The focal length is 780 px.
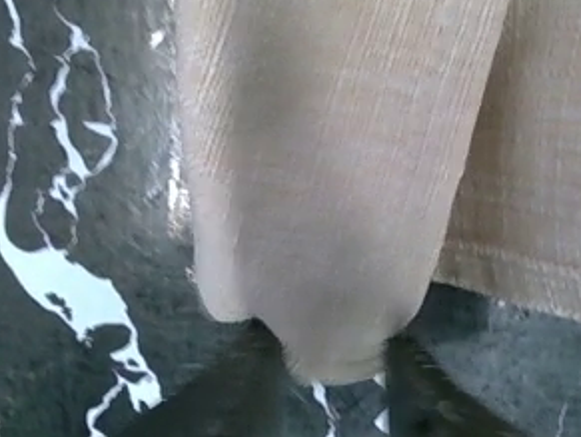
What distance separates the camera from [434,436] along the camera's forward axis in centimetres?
8.9

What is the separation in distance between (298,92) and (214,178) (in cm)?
1.8

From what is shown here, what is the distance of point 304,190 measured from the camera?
0.117 m

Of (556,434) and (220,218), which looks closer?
(220,218)

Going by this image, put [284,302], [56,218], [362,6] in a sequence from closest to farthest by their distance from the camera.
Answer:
[362,6]
[284,302]
[56,218]

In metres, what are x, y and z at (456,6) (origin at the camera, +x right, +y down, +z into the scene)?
(0.023, -0.029, 0.107)

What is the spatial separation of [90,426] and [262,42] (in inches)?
3.99

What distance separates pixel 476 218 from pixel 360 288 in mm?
22

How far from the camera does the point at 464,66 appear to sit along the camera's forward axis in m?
0.111

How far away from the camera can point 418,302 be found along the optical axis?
0.131m

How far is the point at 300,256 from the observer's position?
0.403 feet

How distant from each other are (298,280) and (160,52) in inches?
1.81

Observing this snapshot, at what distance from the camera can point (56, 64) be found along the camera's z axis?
0.139 metres

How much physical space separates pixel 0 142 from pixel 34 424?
0.208 ft

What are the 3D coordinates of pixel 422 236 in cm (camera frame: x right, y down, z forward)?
(2.1, 0.3, 12.4)

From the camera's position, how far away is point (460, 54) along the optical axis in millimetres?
110

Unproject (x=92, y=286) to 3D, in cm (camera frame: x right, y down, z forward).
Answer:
(-3.9, 1.3, 15.6)

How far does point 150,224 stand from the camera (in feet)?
0.488

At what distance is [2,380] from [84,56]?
0.073m

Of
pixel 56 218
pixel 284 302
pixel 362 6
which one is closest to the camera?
pixel 362 6

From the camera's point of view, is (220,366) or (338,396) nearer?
(220,366)

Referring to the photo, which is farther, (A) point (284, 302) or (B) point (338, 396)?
(B) point (338, 396)

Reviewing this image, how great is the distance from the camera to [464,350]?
15.1cm
